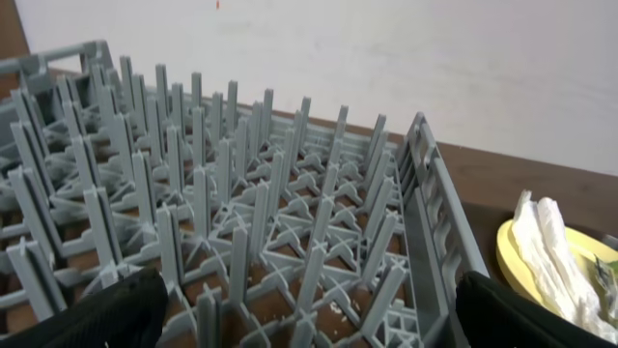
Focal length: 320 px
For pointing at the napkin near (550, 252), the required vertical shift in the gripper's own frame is down.
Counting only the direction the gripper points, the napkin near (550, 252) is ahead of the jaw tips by 20.9 cm.
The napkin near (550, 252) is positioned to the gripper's right.
